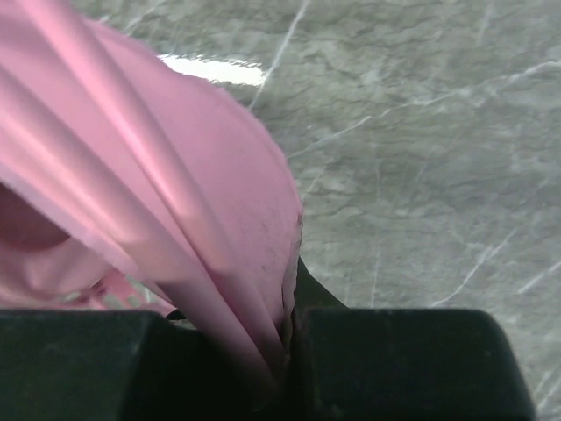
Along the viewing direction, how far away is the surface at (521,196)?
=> 27.2 centimeters.
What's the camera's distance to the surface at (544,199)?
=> 27.1 centimeters.
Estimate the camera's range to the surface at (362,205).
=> 28.5 centimeters.
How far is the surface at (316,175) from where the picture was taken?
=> 28.2 centimeters.
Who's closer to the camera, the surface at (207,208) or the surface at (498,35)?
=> The surface at (207,208).
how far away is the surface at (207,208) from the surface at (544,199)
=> 30.2 centimeters.
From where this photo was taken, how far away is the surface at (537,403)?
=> 31.6 centimeters.
